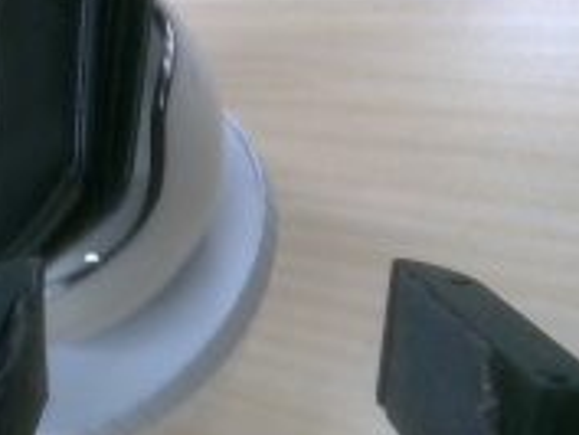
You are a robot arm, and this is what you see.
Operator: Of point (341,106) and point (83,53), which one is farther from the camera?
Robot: Point (341,106)
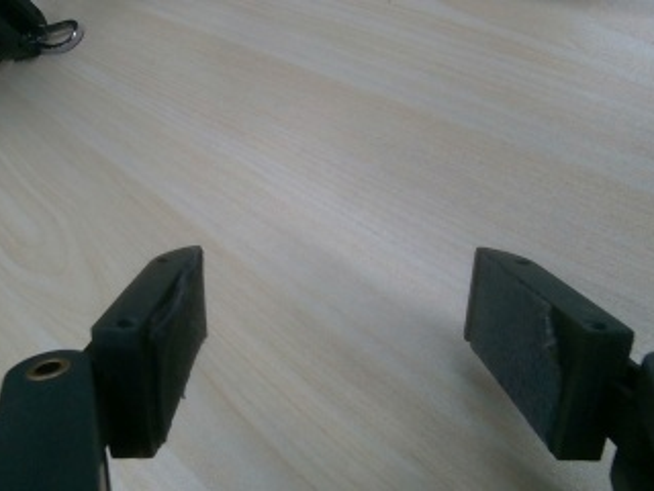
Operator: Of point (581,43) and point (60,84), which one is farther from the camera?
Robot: Point (60,84)
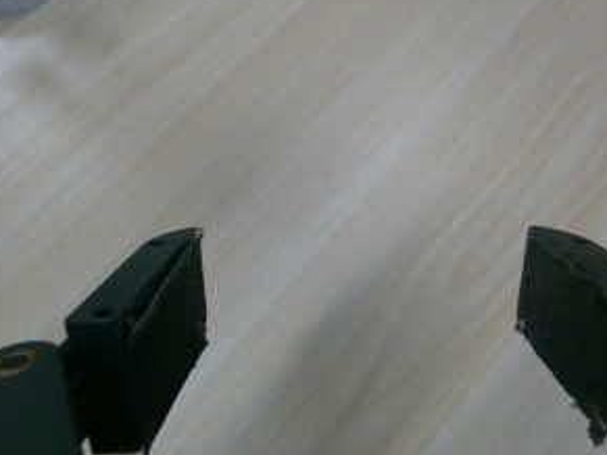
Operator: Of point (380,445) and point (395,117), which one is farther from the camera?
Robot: Point (395,117)
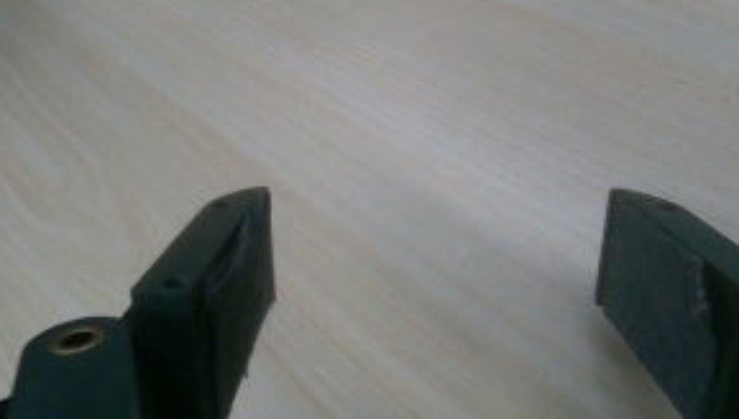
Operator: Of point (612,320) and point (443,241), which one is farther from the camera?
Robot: Point (443,241)
